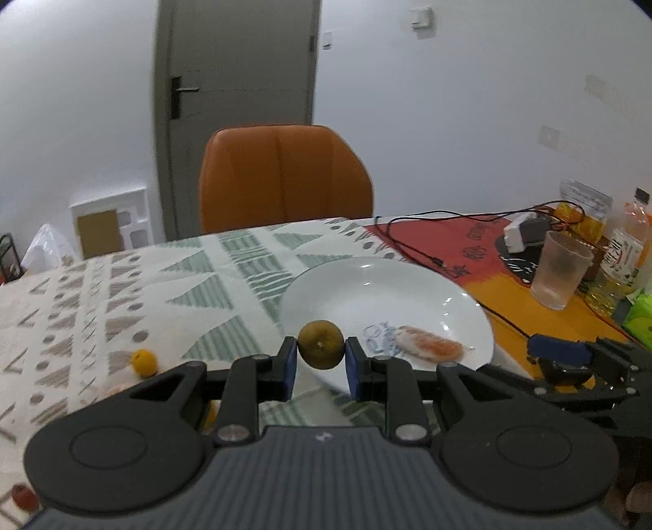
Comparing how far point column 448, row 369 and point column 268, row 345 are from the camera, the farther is point column 268, row 345.
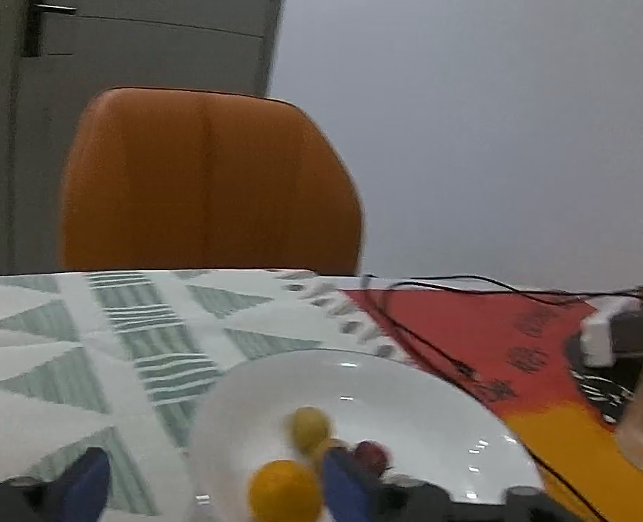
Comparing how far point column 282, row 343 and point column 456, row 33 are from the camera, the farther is point column 456, row 33.
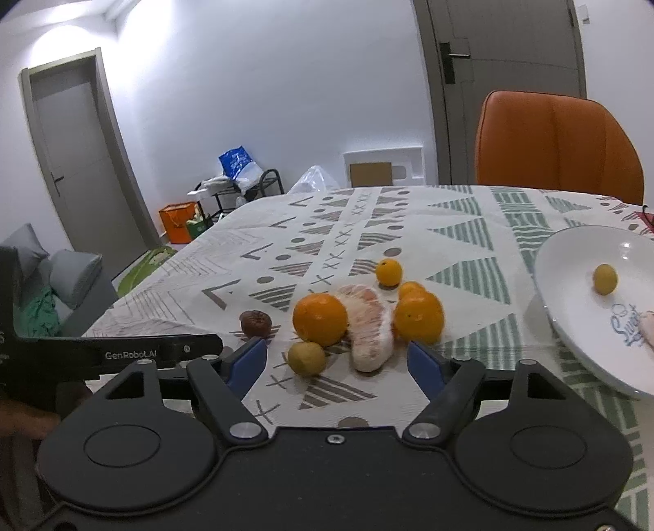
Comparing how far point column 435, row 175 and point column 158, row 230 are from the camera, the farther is point column 158, row 230.
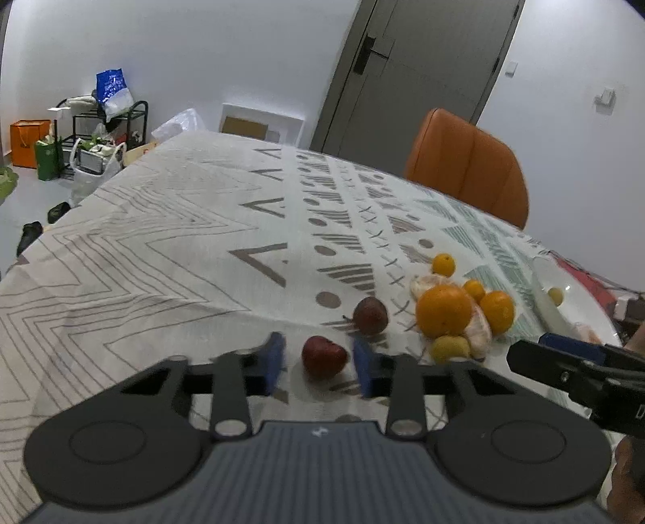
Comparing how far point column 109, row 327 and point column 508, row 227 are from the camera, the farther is point column 508, row 227.
